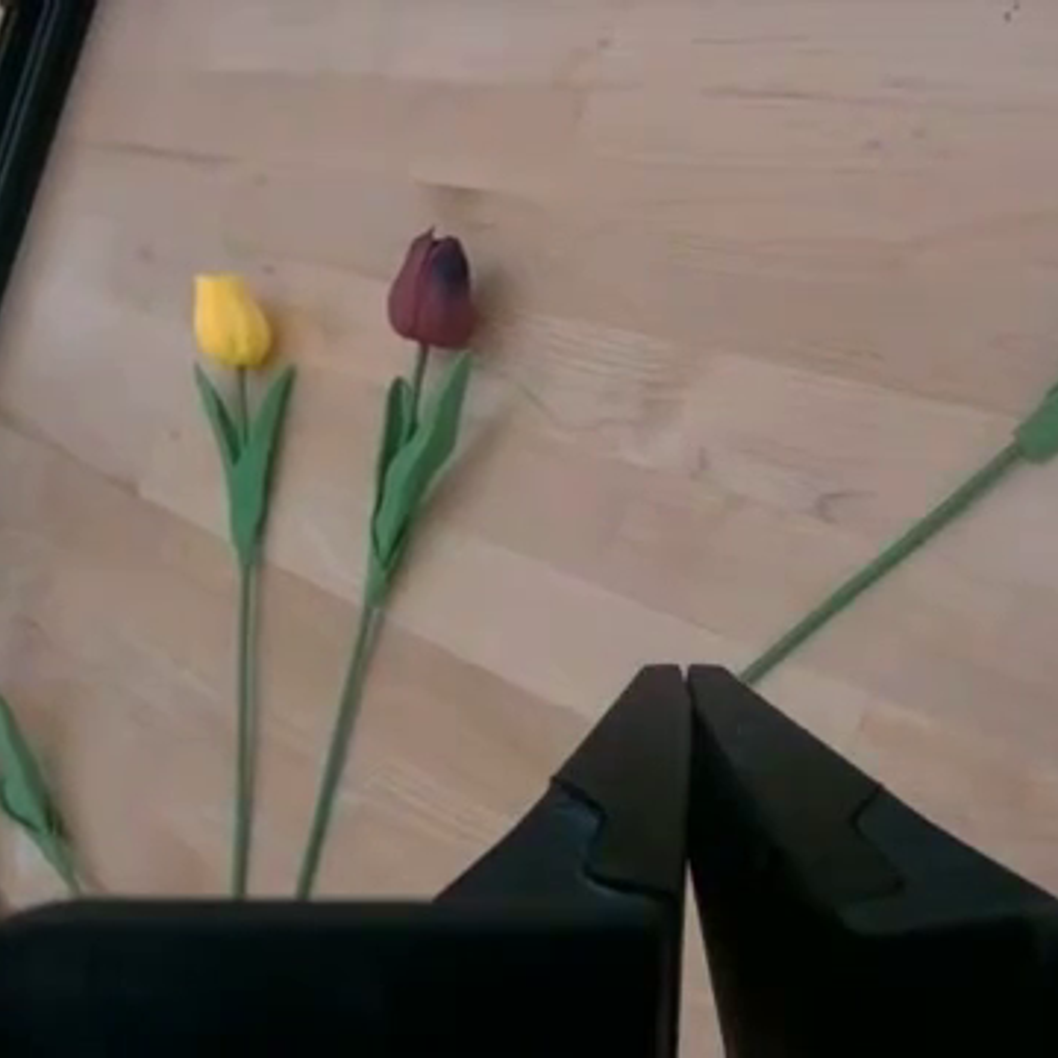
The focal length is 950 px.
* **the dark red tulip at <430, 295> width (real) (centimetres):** 3.1
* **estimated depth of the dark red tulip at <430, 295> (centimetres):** 37.7
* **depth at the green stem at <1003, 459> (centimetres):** 28.7
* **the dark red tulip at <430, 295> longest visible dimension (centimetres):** 4.4
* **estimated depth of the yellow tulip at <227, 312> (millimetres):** 446
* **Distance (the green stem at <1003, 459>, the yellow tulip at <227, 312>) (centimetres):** 34.8
